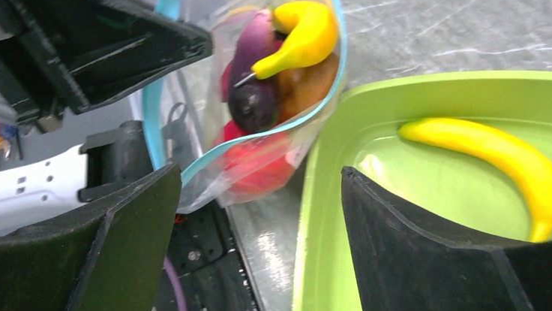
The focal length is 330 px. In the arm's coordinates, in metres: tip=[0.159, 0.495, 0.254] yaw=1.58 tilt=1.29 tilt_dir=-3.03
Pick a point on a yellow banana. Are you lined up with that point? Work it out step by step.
Yellow banana: pixel (465, 137)
Where the gripper would land if lowered vertically: (338, 228)
Gap right in the picture ≈ 0.132 m
Gap up in the picture ≈ 0.076 m
Picture right, in the arm's axes = (cos(yaw), sin(yaw)) = (cos(1.58), sin(1.58)) = (-0.009, 1.000)
Picture up, in the arm's axes = (-sin(yaw), cos(yaw)) = (-1.000, -0.009)
Move = gap right × picture right + gap up × picture up = 0.132 × (-0.009, 1.000) + 0.076 × (-1.000, -0.009) = (-0.077, 0.131) m
New position = tip + move = (0.159, 0.495) + (-0.077, 0.131) = (0.082, 0.626) m
Length of the move = √((-0.077)² + 0.131²) = 0.152 m
Lined up (within 0.02 m)? 0.152 ≥ 0.02, so no
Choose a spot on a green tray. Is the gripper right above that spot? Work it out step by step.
Green tray: pixel (524, 101)
Where the gripper would land if lowered vertically: (338, 228)
Gap right in the picture ≈ 0.184 m
Gap up in the picture ≈ 0.100 m
Picture right, in the arm's axes = (cos(yaw), sin(yaw)) = (cos(1.58), sin(1.58)) = (-0.009, 1.000)
Picture up, in the arm's axes = (-sin(yaw), cos(yaw)) = (-1.000, -0.009)
Move = gap right × picture right + gap up × picture up = 0.184 × (-0.009, 1.000) + 0.100 × (-1.000, -0.009) = (-0.102, 0.183) m
New position = tip + move = (0.159, 0.495) + (-0.102, 0.183) = (0.057, 0.678) m
Length of the move = √((-0.102)² + 0.183²) = 0.210 m
Lined up (within 0.02 m)? 0.210 ≥ 0.02, so no
